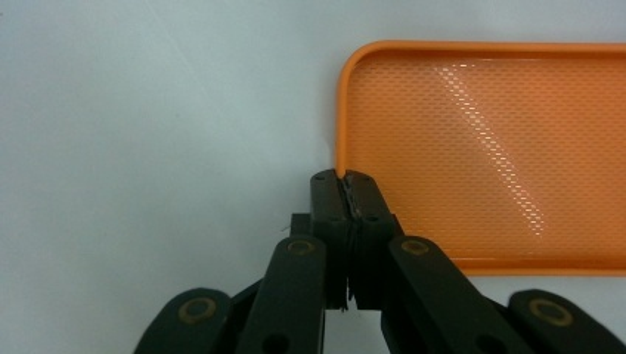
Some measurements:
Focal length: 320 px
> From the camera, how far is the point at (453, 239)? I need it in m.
Looks like 0.114 m.
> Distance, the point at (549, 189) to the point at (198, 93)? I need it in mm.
It comes to 126 mm.
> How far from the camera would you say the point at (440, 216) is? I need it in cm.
Estimated at 11.2 cm.
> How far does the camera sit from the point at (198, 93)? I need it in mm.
106 mm.
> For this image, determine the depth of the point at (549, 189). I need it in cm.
Roughly 11.2 cm.
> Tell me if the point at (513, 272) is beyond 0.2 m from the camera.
no
